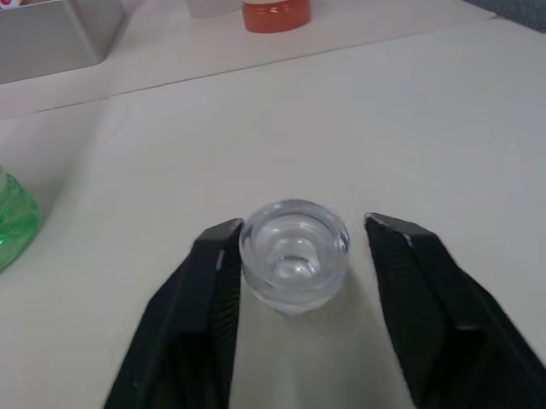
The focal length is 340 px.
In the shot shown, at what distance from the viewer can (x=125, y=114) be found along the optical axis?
0.695 ft

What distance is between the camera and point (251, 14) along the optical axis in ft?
0.941

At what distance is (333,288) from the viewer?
0.290 feet

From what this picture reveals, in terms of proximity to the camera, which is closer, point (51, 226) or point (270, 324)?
point (270, 324)

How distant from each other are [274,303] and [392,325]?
30mm

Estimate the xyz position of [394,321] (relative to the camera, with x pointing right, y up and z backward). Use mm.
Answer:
(27, -27, -75)

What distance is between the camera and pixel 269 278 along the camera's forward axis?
0.289 feet

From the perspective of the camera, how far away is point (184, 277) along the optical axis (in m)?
0.066

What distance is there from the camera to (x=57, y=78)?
279 millimetres

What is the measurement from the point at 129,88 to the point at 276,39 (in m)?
0.126

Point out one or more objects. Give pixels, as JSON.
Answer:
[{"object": "glass stopper", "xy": [296, 251]}, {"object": "table", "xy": [477, 102]}]

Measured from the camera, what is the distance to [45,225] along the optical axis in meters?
0.143

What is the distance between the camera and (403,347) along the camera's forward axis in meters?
0.070

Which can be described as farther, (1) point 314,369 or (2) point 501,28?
(2) point 501,28

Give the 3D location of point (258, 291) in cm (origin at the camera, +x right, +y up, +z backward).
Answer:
(-0.4, -2.4, -8.8)

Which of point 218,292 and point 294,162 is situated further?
point 294,162

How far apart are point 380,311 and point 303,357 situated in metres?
0.024

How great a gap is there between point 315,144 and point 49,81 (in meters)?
0.249
